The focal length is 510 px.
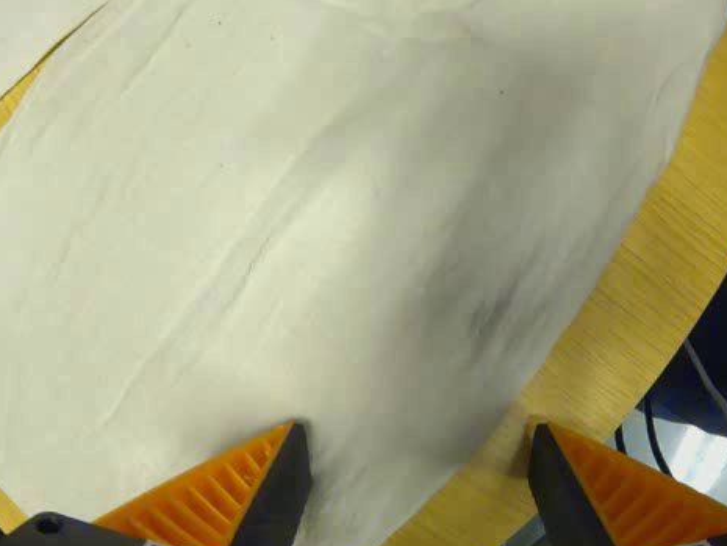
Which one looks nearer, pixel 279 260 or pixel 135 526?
pixel 135 526

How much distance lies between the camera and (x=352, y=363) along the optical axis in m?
0.143

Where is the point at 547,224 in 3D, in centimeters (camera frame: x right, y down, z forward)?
(5.6, -1.6, 14.4)

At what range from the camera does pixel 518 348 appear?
0.462 feet

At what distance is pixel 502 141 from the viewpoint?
14.9 cm

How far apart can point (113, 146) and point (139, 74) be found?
1.50 inches

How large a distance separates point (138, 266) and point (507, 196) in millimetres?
125

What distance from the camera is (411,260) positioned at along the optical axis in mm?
146

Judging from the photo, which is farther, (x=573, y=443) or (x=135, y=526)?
(x=573, y=443)

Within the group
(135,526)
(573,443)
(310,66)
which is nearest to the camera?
(135,526)

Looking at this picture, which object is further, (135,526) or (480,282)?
(480,282)

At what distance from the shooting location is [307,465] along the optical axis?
137mm

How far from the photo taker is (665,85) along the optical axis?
14.7 cm

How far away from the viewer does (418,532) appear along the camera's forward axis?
13.7cm

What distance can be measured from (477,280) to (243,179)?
3.33 inches

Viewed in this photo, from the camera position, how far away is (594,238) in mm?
143

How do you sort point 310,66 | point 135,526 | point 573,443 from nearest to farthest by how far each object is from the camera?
point 135,526, point 573,443, point 310,66

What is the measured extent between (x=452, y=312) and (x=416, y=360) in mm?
19

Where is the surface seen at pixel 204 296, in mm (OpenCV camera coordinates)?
(-51, 9, 154)

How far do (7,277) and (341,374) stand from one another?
0.147 meters

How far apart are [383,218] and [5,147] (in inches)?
7.30

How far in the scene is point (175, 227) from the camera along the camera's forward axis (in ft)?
0.528

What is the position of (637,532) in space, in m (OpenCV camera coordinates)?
(0.052, 0.061, 0.076)
